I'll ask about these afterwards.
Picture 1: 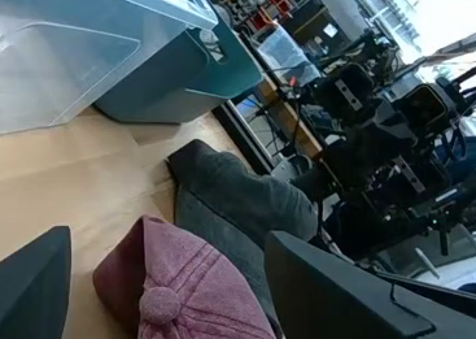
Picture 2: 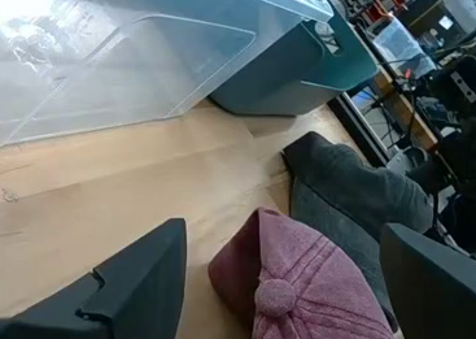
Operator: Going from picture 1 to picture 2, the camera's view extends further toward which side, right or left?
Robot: left
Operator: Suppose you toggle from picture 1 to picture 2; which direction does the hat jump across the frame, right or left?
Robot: right
